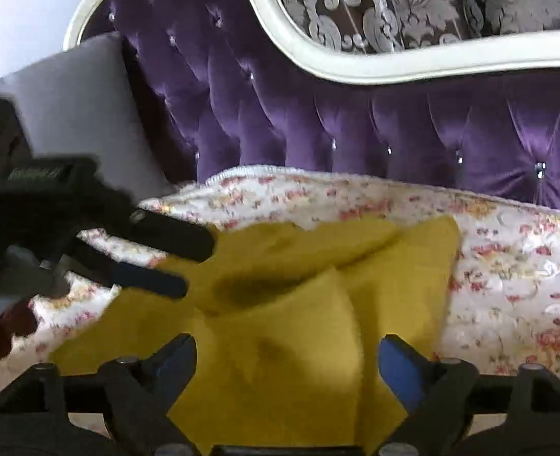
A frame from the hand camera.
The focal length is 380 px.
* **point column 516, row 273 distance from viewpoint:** 24.5 centimeters
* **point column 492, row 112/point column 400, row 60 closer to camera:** Point column 492, row 112
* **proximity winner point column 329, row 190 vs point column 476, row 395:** Point column 476, row 395
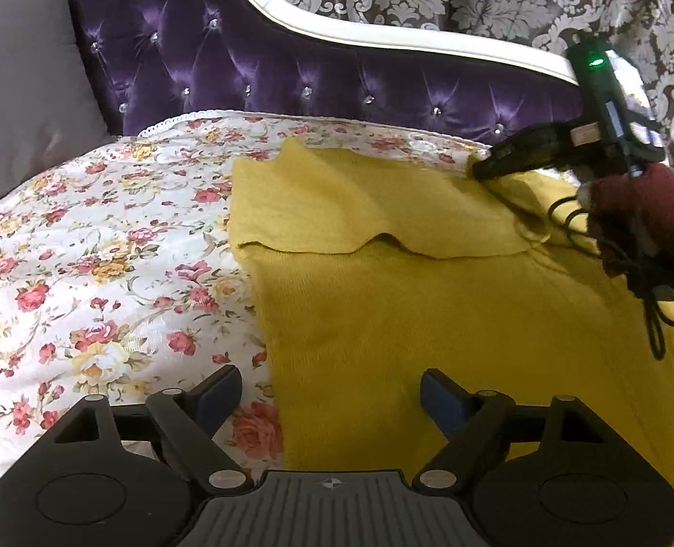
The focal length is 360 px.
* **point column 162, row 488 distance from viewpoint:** 5.1 centimeters
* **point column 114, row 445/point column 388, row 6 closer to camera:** Point column 114, row 445
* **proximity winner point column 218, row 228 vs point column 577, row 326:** Point column 577, row 326
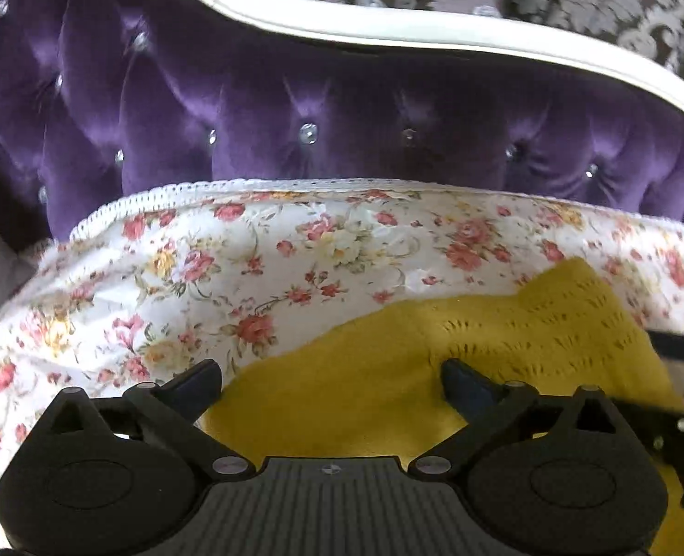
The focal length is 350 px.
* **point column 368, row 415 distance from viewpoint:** 12.0 centimeters
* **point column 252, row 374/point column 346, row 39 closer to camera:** Point column 252, row 374
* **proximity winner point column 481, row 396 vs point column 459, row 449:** Point column 459, row 449
